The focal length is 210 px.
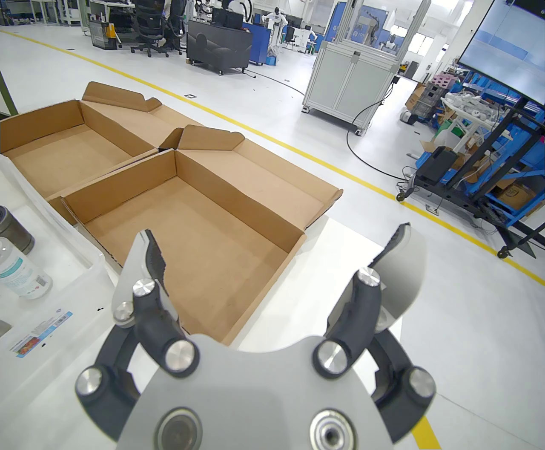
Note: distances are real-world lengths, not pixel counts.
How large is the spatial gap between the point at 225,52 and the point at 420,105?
12.587 feet

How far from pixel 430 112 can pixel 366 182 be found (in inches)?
138.87

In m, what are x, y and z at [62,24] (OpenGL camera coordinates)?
(-4.863, 4.629, -4.179)

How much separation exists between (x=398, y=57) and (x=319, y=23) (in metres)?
6.489

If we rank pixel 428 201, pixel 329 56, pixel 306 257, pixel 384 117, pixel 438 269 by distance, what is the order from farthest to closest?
pixel 384 117, pixel 329 56, pixel 428 201, pixel 438 269, pixel 306 257

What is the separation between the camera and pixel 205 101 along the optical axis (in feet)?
7.720

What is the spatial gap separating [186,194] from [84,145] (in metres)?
0.296

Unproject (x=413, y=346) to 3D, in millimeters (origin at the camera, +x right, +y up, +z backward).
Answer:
(703, -612, -903)

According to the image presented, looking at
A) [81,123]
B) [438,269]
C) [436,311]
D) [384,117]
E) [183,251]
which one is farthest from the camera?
[384,117]

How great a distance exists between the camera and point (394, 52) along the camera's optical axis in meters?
2.251

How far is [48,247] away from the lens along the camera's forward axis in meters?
0.307

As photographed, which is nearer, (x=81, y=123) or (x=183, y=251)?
(x=183, y=251)

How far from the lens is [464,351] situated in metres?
0.940

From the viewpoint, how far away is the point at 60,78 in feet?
6.773

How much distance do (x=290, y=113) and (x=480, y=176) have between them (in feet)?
7.345

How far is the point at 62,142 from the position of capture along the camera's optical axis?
1.520ft

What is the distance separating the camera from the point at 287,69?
491.6 centimetres

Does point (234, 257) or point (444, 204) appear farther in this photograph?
point (444, 204)

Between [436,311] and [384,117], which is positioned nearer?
[436,311]

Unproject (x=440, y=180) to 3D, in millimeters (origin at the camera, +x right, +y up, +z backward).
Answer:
(1655, 346, -1819)

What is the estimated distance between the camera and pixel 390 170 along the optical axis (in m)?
2.177

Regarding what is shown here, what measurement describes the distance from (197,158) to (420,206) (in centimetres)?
209.1

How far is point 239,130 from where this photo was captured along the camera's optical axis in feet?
6.588
